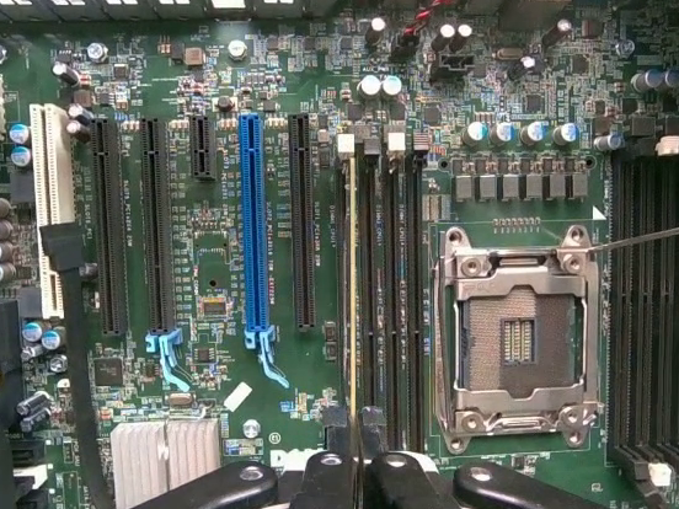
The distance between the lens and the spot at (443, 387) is 21.7 cm.
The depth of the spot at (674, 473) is 22.2 cm.
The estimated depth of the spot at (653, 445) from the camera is 22.4 cm.
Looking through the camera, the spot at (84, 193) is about 20.4 cm away.
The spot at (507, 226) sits 21.8 cm from the camera.
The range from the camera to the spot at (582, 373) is 22.1 cm.
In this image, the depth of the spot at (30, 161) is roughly 19.5 cm.
